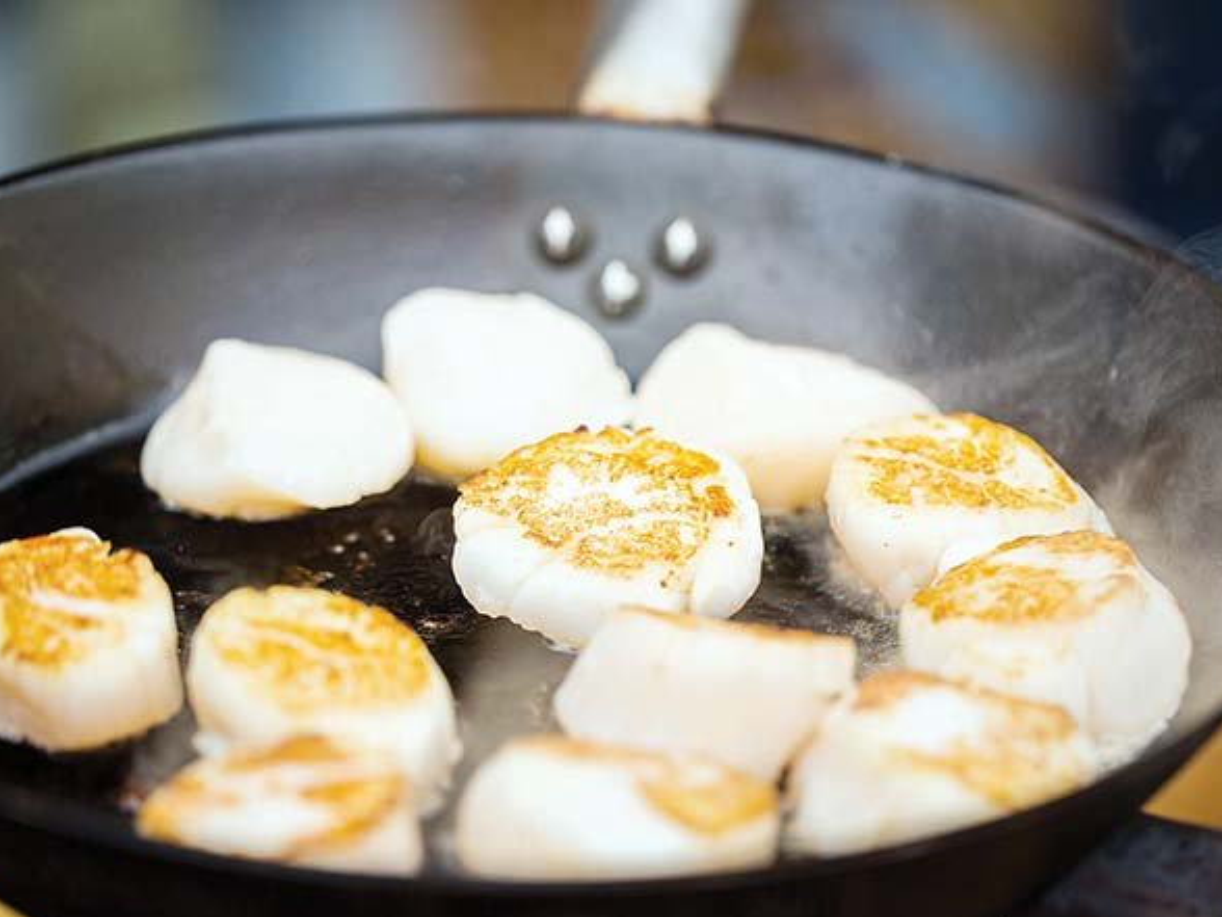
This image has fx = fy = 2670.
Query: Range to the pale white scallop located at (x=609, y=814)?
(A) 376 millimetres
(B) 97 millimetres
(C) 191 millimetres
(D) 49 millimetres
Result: (A)
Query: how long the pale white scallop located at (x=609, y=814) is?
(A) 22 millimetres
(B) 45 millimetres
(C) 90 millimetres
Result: (B)
